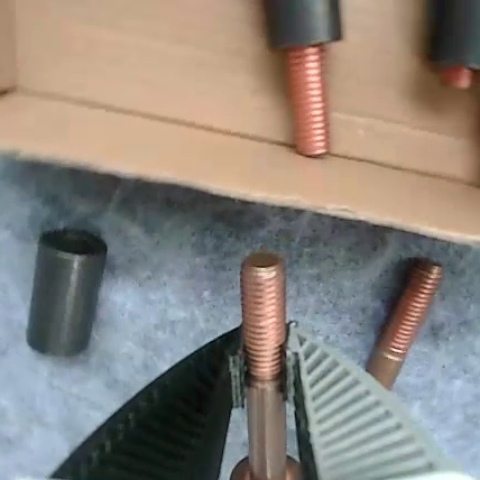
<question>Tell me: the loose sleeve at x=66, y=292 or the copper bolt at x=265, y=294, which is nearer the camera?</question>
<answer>The copper bolt.</answer>
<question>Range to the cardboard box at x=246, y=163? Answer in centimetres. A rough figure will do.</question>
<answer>About 11 centimetres.</answer>
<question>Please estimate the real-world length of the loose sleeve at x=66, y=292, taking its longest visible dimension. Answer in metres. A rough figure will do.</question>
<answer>About 0.04 metres.</answer>
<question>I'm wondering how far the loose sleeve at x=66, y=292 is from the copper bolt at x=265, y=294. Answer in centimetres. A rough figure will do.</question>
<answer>About 6 centimetres.</answer>
